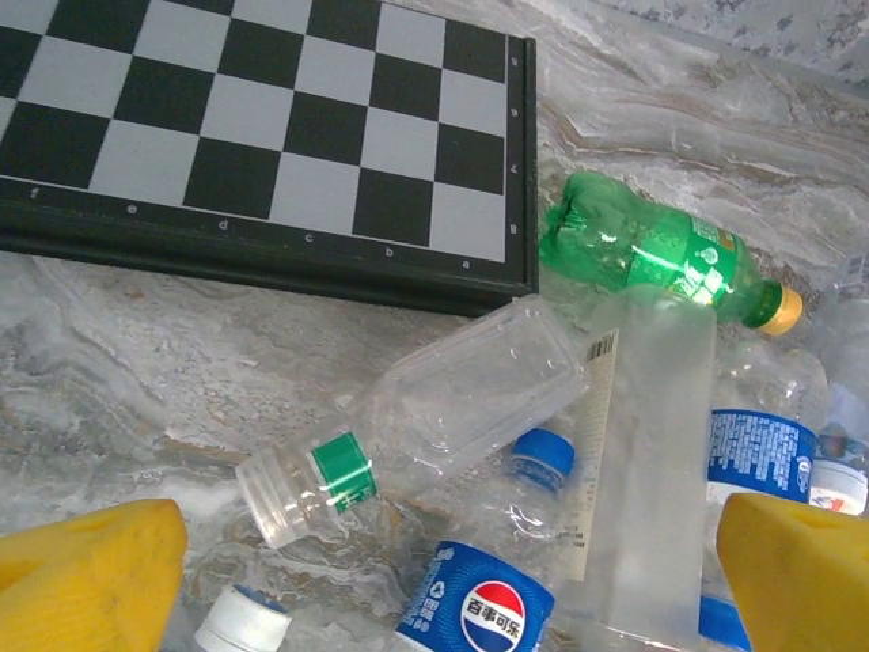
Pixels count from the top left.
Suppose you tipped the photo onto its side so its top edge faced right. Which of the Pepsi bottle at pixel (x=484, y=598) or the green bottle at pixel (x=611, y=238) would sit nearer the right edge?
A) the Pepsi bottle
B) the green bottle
B
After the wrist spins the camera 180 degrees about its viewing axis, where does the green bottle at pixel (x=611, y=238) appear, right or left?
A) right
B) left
B
